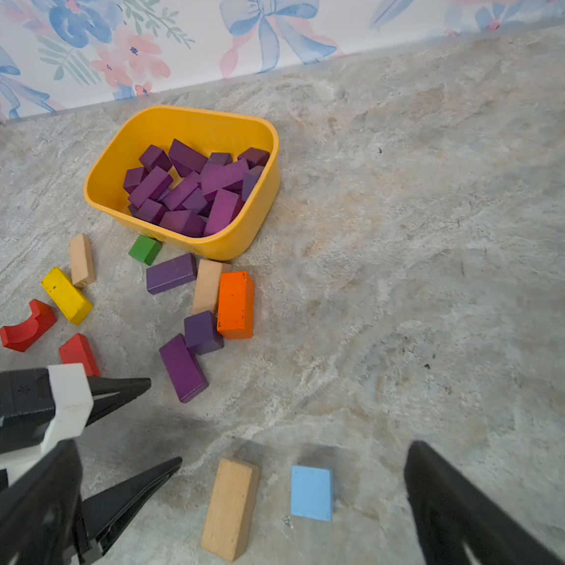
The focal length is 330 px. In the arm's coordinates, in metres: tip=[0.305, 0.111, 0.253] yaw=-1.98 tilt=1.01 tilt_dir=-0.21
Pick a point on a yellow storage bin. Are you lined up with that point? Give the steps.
Yellow storage bin: pixel (238, 241)
Where the gripper would land if lowered vertically: (327, 469)
Error right in the image ≈ -0.075 m
Error up in the image ≈ 0.209 m
Image right, in the arm's axes = (cos(yaw), sin(yaw)) = (cos(-1.98), sin(-1.98)) = (-0.398, -0.917)
Image up, in the arm's axes = (-sin(yaw), cos(yaw)) = (0.917, -0.398)
Move = error right × image right + error up × image up = -0.075 × (-0.398, -0.917) + 0.209 × (0.917, -0.398) = (0.222, -0.014) m
New position = tip + move = (0.305, 0.111) + (0.222, -0.014) = (0.527, 0.097) m
Length of the move = √(0.222² + (-0.014)²) = 0.222 m
Lined up (within 0.02 m)? 0.222 ≥ 0.02, so no
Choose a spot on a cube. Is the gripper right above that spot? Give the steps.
Cube: pixel (202, 331)
Where the gripper would land if lowered vertically: (327, 469)
Error right in the image ≈ -0.118 m
Error up in the image ≈ 0.119 m
Image right, in the arm's axes = (cos(yaw), sin(yaw)) = (cos(-1.98), sin(-1.98)) = (-0.398, -0.917)
Image up, in the arm's axes = (-sin(yaw), cos(yaw)) = (0.917, -0.398)
Move = error right × image right + error up × image up = -0.118 × (-0.398, -0.917) + 0.119 × (0.917, -0.398) = (0.156, 0.061) m
New position = tip + move = (0.305, 0.111) + (0.156, 0.061) = (0.461, 0.172) m
Length of the move = √(0.156² + 0.061²) = 0.168 m
Lined up (within 0.02 m)? 0.168 ≥ 0.02, so no
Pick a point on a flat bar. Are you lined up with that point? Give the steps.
Flat bar: pixel (184, 368)
Where the gripper would land if lowered vertically: (327, 469)
Error right in the image ≈ -0.144 m
Error up in the image ≈ 0.089 m
Image right, in the arm's axes = (cos(yaw), sin(yaw)) = (cos(-1.98), sin(-1.98)) = (-0.398, -0.917)
Image up, in the arm's axes = (-sin(yaw), cos(yaw)) = (0.917, -0.398)
Move = error right × image right + error up × image up = -0.144 × (-0.398, -0.917) + 0.089 × (0.917, -0.398) = (0.139, 0.097) m
New position = tip + move = (0.305, 0.111) + (0.139, 0.097) = (0.444, 0.208) m
Length of the move = √(0.139² + 0.097²) = 0.169 m
Lined up (within 0.02 m)? 0.169 ≥ 0.02, so no
